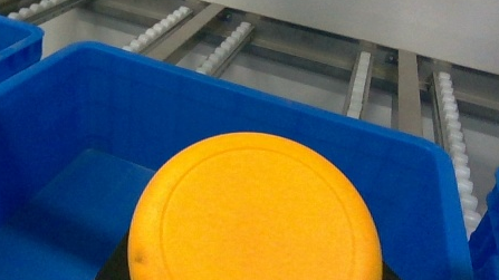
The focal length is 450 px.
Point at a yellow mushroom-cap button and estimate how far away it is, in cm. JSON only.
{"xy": [255, 257], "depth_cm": 6.1}
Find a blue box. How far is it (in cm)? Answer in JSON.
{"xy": [31, 171], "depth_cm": 50.5}
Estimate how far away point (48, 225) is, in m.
0.492
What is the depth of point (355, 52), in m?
1.031
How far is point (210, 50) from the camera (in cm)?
111.9
